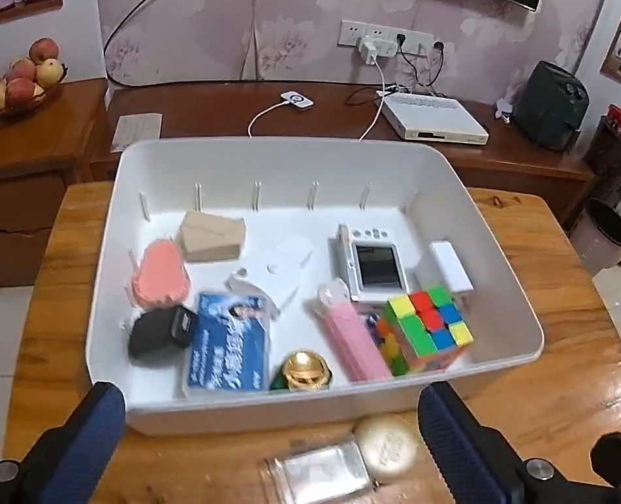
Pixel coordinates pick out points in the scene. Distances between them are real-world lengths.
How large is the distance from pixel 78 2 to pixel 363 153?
36.49 inches

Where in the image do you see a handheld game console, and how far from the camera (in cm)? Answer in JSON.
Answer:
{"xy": [371, 266], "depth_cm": 34.9}

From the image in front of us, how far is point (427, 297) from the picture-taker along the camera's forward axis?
0.298m

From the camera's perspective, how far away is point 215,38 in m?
1.049

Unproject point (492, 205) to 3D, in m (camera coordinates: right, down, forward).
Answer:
(0.240, -0.063, 0.490)

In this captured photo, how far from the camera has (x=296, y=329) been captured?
0.322 metres

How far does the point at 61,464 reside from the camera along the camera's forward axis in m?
0.063

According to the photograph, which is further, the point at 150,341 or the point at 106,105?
the point at 106,105

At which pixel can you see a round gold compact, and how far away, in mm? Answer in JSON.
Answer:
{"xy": [388, 442], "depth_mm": 255}

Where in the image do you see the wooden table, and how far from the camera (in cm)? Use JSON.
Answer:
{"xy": [561, 363], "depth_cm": 34.4}

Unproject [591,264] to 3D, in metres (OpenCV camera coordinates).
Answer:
(1.090, 0.029, 1.272)

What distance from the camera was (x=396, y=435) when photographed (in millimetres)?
260

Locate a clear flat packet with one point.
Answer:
(316, 478)

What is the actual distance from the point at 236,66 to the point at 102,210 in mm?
935

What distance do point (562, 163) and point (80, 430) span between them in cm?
158.3

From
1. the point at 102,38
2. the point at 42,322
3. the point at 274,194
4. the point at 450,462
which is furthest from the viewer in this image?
the point at 102,38

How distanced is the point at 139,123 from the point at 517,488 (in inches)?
43.49

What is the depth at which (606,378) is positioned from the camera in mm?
339

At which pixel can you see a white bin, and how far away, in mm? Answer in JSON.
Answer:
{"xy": [495, 259], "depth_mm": 308}

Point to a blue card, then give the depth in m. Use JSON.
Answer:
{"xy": [231, 350], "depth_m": 0.264}

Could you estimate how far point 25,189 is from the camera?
0.716 m

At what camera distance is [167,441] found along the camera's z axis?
9.61 inches

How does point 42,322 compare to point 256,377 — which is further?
point 42,322
